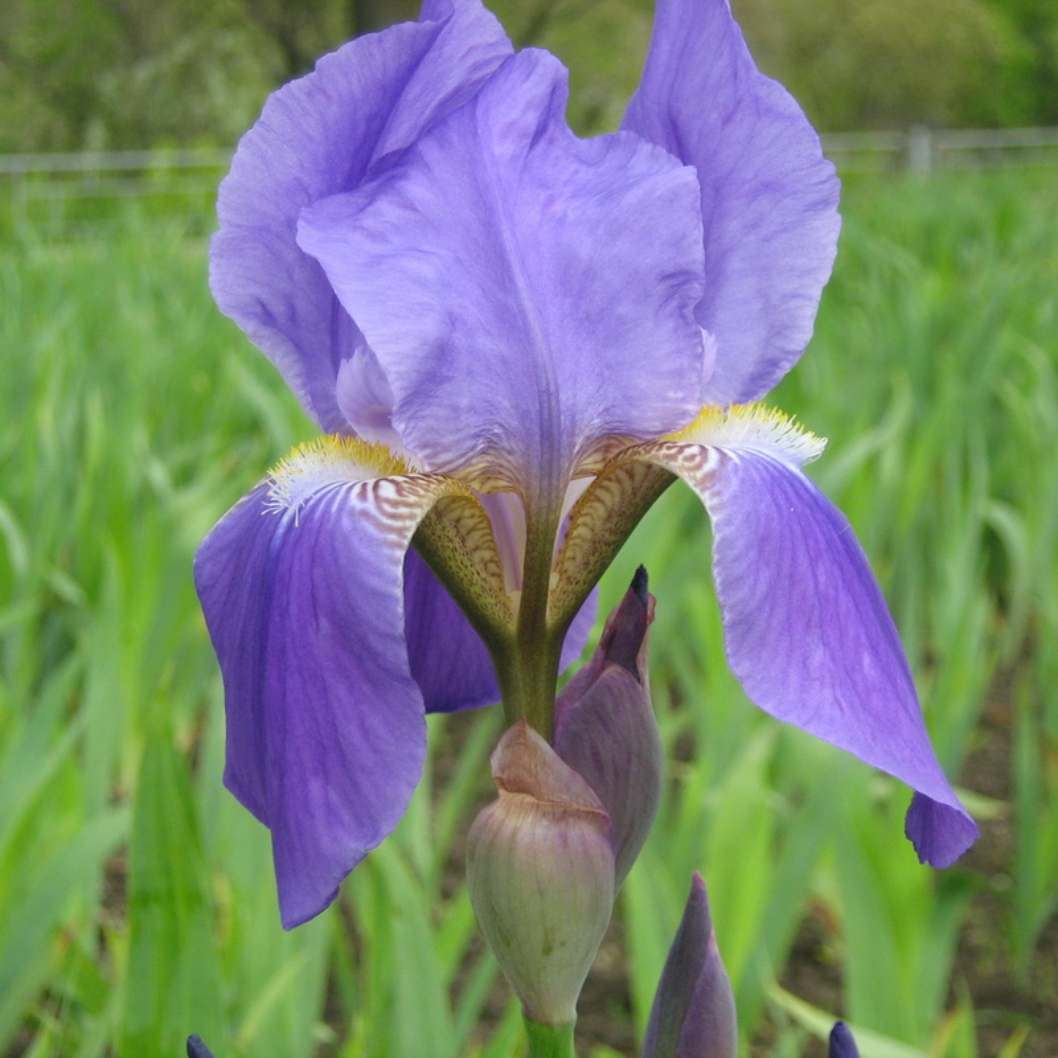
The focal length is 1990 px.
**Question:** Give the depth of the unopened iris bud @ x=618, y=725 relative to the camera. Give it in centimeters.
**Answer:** About 28.0 cm

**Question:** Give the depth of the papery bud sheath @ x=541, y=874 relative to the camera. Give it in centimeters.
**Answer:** About 26.3 cm

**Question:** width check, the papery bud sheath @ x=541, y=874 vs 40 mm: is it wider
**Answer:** No

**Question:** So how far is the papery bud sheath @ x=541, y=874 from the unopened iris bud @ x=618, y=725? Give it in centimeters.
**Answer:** About 2.7 cm

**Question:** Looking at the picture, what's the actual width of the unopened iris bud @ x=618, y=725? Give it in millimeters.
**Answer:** About 14 mm

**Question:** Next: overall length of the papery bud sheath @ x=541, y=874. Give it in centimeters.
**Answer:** About 4.1 cm

